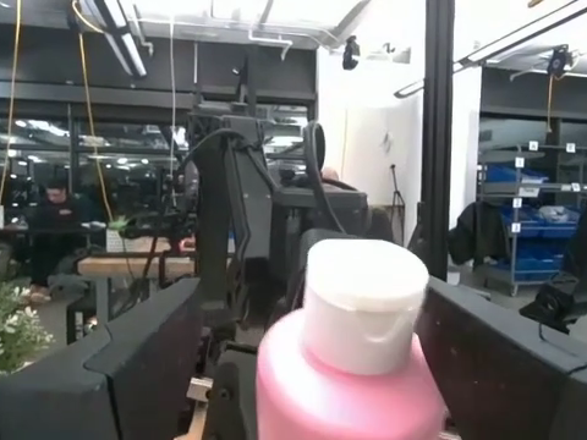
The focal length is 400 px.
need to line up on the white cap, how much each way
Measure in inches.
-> 0.4in to the right; 0.6in up
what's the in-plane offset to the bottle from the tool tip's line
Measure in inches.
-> 0.2in to the right; 0.4in down
